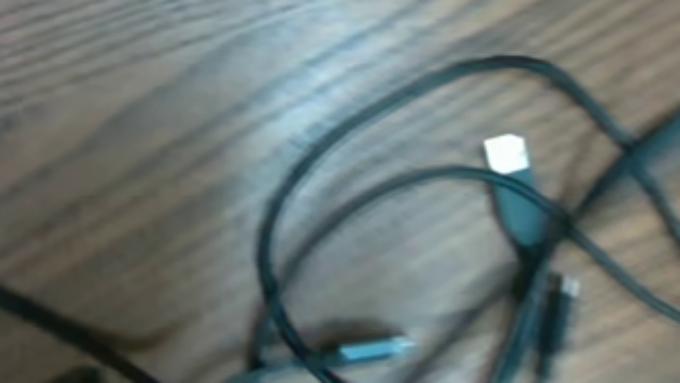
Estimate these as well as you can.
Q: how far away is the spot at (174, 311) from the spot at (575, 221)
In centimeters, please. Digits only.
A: 15.7
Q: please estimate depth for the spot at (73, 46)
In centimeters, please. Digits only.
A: 23.1
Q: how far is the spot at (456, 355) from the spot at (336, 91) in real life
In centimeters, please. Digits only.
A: 11.1
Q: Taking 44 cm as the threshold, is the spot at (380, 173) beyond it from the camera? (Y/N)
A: N.
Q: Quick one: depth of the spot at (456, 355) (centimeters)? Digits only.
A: 25.8
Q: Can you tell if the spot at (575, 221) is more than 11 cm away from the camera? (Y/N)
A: Y.
